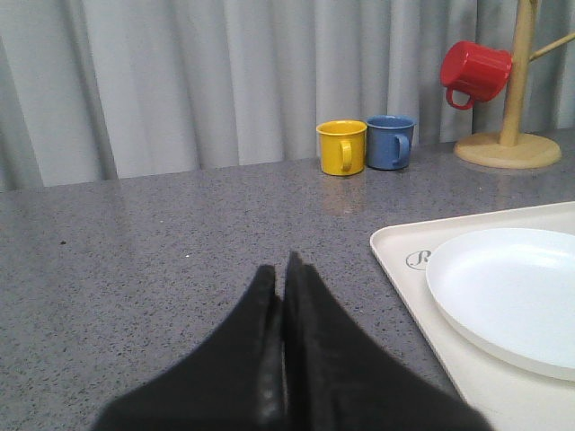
Turn this picture through a half turn: is the white plate seen at x=501, y=283 then on the left or right of it?

left

If each half of the frame held a separate inventory, which half's inventory, right or left, would contain the red mug?

right

